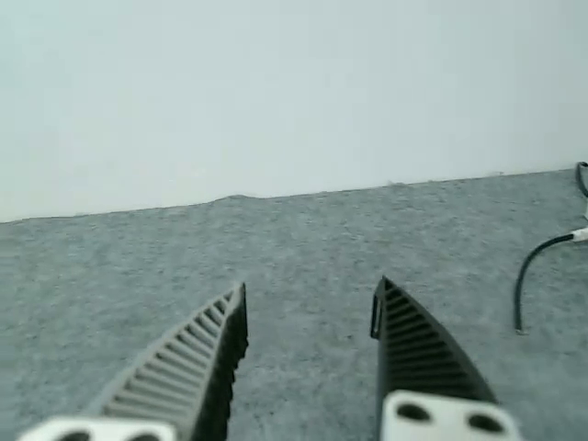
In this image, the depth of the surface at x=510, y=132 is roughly 452 mm.
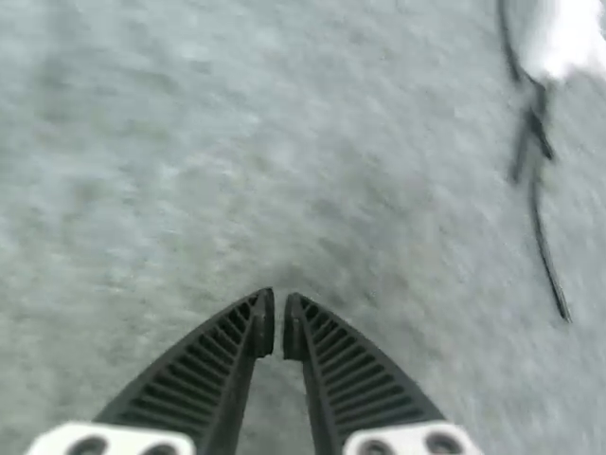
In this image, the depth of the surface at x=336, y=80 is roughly 194 mm.
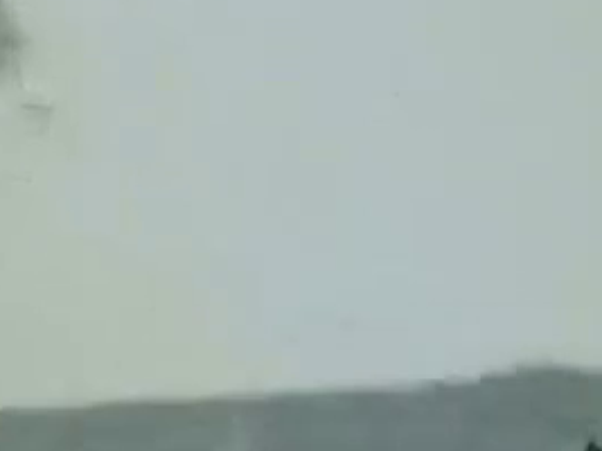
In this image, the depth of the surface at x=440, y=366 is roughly 525 mm.
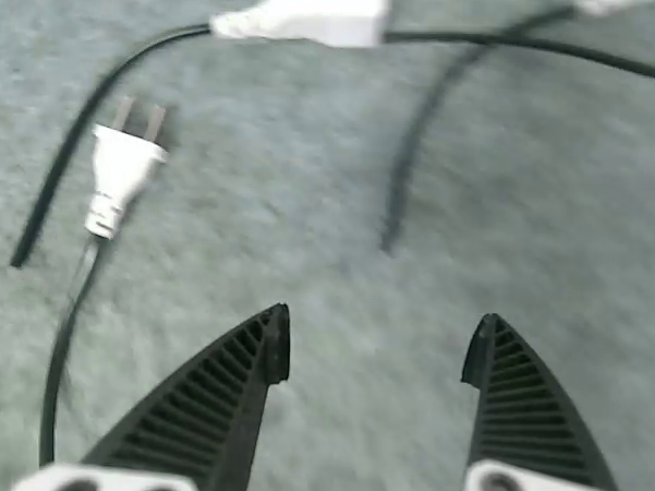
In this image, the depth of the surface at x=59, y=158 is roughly 201 mm.
